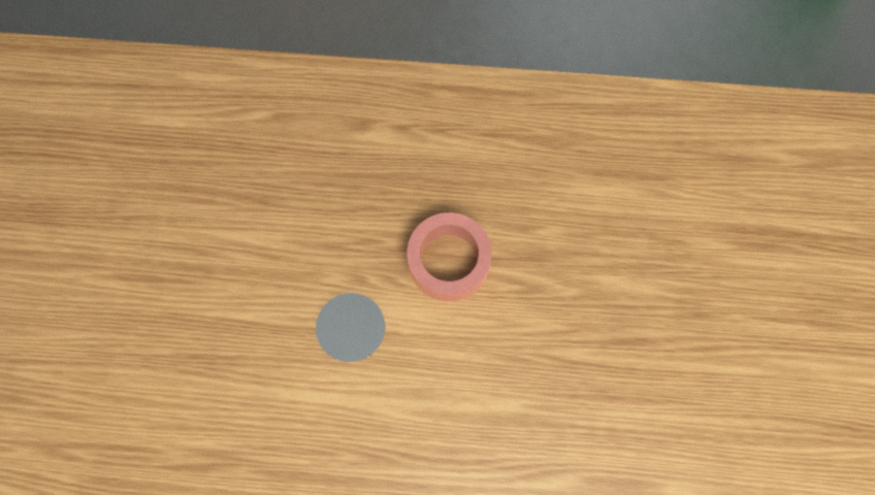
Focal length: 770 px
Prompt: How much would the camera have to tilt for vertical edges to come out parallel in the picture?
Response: 74°

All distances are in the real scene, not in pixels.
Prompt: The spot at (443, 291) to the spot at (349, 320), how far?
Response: 0.134 meters

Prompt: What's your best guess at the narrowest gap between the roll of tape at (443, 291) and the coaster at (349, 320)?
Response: 0.057 meters

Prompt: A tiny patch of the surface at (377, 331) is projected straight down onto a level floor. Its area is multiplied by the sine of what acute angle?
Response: 90°

